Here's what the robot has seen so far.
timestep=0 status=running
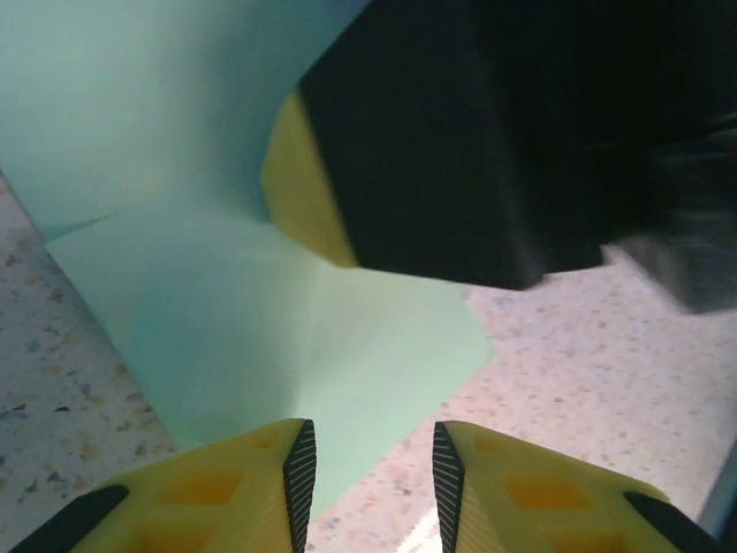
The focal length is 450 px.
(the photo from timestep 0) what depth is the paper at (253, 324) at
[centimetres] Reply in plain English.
The camera sees the paper at (253, 324) at a depth of 12 centimetres.

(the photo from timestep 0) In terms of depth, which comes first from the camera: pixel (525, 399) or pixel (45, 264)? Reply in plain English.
Weighing pixel (525, 399) against pixel (45, 264) for camera distance, the nearer is pixel (45, 264).

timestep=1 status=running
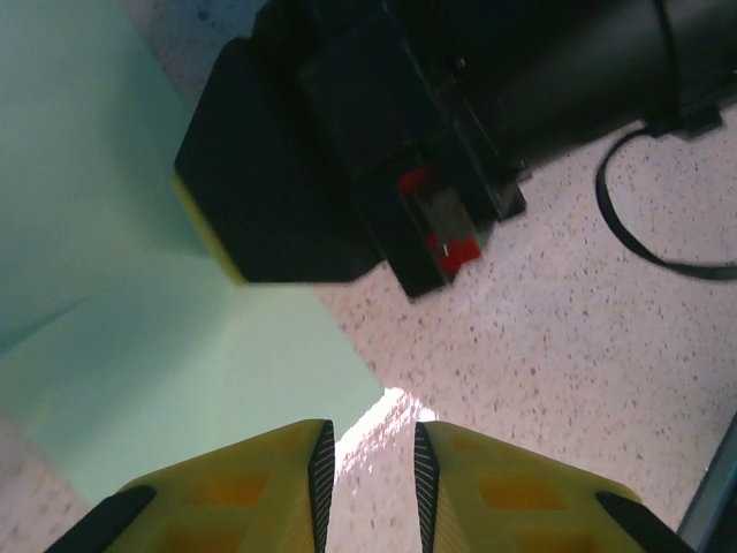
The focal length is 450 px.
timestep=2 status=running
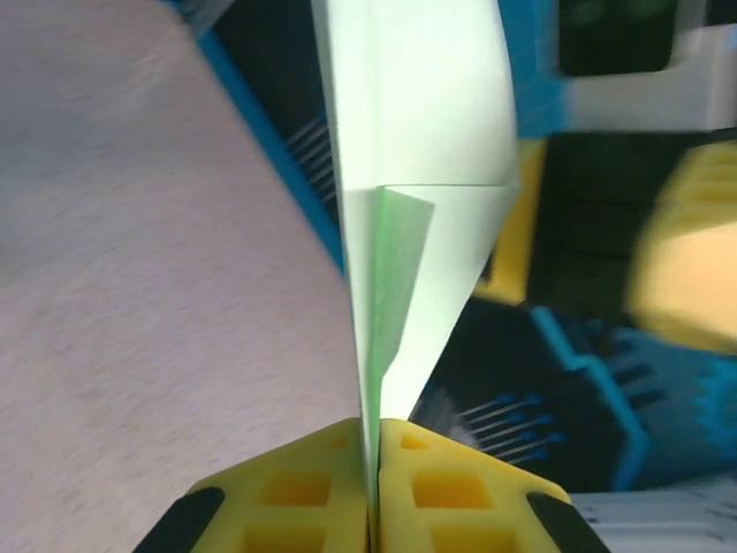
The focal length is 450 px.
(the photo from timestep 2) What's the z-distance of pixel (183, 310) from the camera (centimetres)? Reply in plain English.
The image puts pixel (183, 310) at a depth of 42 centimetres.

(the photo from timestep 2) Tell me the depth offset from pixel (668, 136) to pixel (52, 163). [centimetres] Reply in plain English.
Pixel (52, 163) is more remote from the camera than pixel (668, 136) by 25 centimetres.

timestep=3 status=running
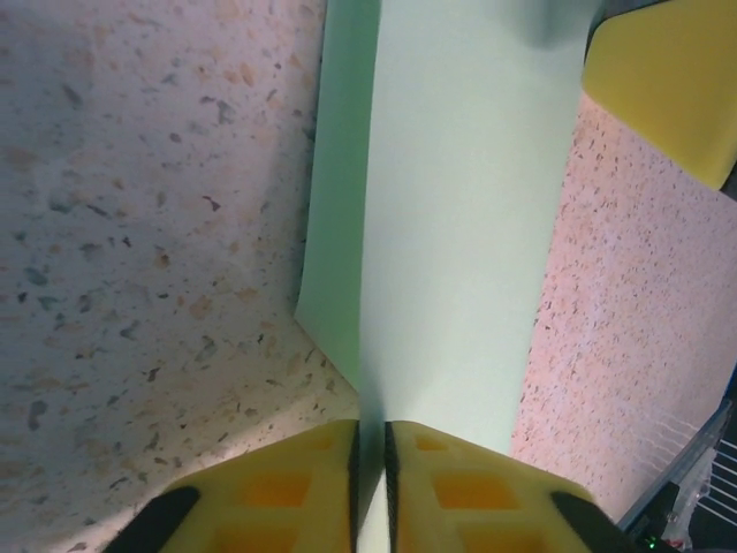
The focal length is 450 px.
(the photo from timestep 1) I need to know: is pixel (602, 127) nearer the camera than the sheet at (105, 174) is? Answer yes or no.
Yes

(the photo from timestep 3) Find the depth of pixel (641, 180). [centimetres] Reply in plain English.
Pixel (641, 180) is at a depth of 19 centimetres.

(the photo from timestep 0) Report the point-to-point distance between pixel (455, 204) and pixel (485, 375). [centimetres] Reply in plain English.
Going straight from pixel (455, 204) to pixel (485, 375) covers 11 centimetres.

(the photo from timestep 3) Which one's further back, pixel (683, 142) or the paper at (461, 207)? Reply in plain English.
From the camera's viewpoint, the farther of pixel (683, 142) and the paper at (461, 207) is the paper at (461, 207).

